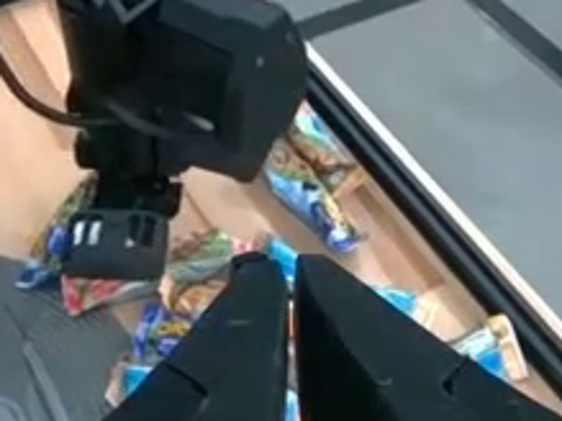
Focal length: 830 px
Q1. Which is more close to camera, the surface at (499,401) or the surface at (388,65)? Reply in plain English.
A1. I'd say the surface at (499,401).

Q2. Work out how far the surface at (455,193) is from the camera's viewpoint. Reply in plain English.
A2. About 178 cm from the camera.

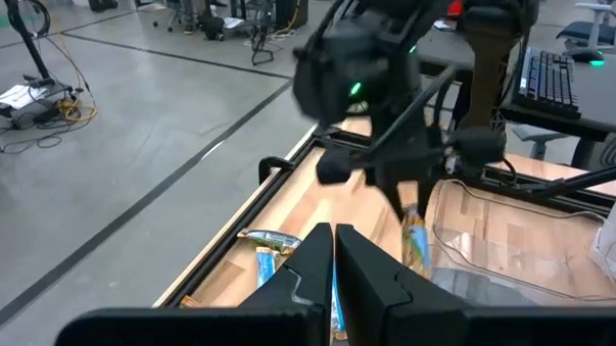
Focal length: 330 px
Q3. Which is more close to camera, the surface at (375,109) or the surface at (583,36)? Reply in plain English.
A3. I'd say the surface at (375,109).

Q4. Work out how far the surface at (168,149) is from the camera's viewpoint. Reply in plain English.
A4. About 229 cm from the camera.

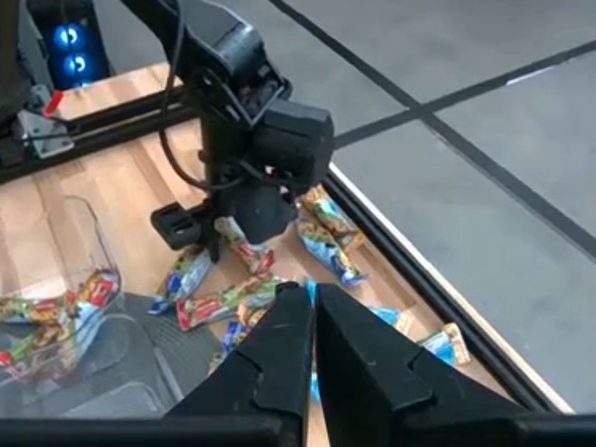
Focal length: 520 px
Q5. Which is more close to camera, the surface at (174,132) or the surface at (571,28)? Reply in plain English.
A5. I'd say the surface at (174,132).

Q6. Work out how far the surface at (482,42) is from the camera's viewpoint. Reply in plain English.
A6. About 272 cm from the camera.

